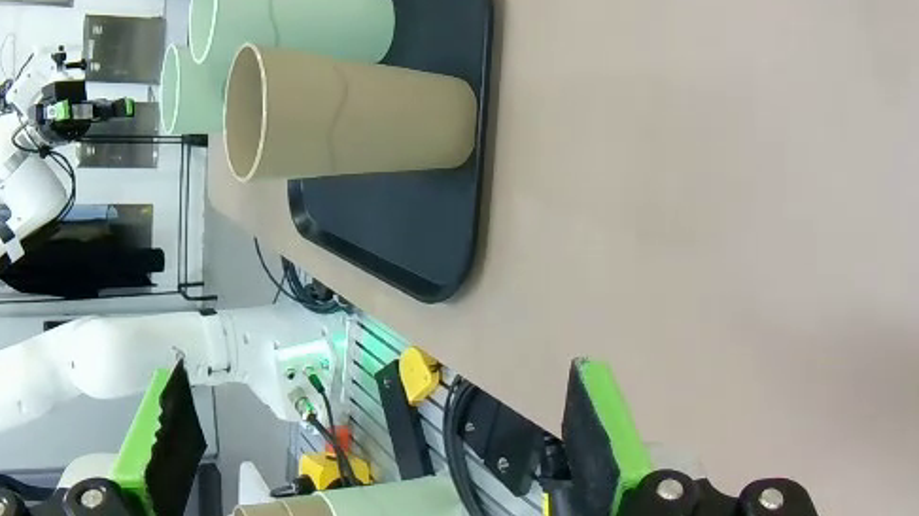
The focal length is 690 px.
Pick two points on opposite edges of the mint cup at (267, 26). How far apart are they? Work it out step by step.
True size ≈ 17.0 cm
Edge pixels: (190, 14), (388, 47)
Size in the image = √((388 - 190)² + (47 - 14)²) = 201 px
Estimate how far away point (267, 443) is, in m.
3.520
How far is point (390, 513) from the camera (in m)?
0.687
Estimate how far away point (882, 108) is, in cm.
22.3
